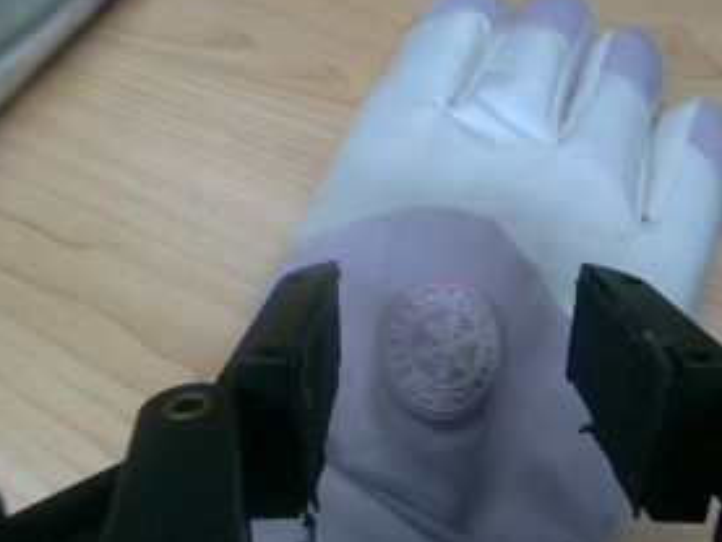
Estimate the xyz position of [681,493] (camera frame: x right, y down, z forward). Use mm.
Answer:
(42, 29, 71)

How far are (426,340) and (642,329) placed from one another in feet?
0.235

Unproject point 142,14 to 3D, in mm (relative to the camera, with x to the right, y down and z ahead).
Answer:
(-83, -97, 222)

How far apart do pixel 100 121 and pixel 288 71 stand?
0.067 m

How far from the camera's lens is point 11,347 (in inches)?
6.64

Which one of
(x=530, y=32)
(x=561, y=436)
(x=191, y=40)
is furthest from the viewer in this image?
(x=191, y=40)

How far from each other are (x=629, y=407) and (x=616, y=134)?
0.118 m

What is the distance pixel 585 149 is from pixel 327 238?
82mm

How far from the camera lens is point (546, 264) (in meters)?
0.159

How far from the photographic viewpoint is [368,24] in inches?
8.54

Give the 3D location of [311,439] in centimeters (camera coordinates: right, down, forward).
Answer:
(-0.7, 2.3, 7.7)

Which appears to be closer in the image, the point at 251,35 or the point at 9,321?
the point at 9,321

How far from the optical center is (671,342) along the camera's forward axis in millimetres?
70

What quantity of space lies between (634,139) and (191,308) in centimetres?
14.4

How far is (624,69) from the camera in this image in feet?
0.588

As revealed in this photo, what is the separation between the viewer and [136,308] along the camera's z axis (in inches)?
6.77

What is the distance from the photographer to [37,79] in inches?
8.27

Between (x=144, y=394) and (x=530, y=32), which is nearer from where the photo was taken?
(x=144, y=394)

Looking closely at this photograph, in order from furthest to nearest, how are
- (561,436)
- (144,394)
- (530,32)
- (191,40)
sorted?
1. (191,40)
2. (530,32)
3. (144,394)
4. (561,436)

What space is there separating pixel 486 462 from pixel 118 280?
12.0 cm

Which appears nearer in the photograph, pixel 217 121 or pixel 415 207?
pixel 415 207

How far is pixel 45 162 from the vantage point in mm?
195

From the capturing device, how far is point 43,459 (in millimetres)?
155
